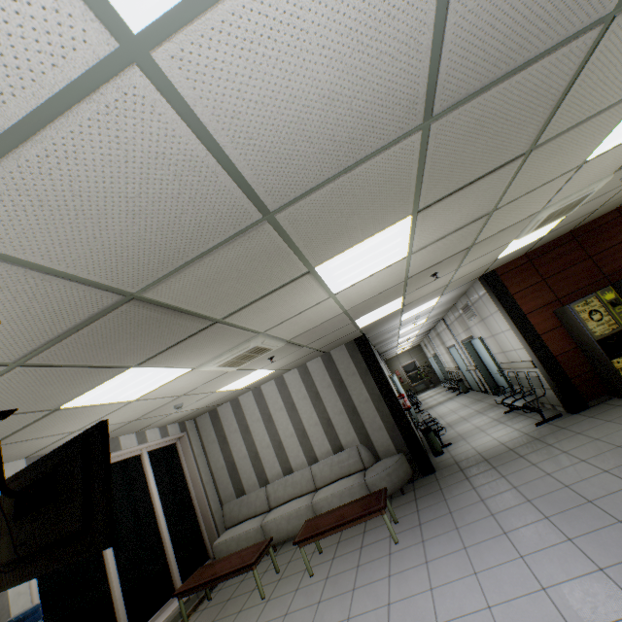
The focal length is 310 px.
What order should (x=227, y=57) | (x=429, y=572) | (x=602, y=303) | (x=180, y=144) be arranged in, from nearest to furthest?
(x=227, y=57) → (x=180, y=144) → (x=429, y=572) → (x=602, y=303)

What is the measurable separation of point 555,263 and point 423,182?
6396 mm

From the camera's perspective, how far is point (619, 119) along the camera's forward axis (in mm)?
2686

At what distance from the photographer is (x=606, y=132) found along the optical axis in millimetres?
2832

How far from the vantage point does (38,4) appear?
0.73 m

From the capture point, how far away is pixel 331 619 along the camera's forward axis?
142 inches

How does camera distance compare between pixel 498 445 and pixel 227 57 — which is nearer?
pixel 227 57

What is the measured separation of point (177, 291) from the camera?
7.02 feet

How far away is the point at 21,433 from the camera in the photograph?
3439 millimetres

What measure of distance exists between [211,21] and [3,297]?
5.13 ft

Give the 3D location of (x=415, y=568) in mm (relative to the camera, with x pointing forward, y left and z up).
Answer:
(3816, -1282, -3154)

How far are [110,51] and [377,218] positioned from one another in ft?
6.23

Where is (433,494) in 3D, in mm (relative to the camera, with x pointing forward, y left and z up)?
(5578, -2205, -3286)

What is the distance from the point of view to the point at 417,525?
479 centimetres

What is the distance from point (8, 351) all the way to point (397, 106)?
2645 mm

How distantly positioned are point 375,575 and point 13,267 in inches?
196

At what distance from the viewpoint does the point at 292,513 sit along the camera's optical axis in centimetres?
638

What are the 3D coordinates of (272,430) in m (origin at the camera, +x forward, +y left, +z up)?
(7.65, 0.94, -2.93)

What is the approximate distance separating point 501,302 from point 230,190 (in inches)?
278

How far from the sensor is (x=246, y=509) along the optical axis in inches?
284

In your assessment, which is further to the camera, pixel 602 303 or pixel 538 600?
pixel 602 303

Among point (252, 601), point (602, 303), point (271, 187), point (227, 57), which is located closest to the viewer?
point (227, 57)

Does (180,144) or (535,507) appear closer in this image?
(180,144)
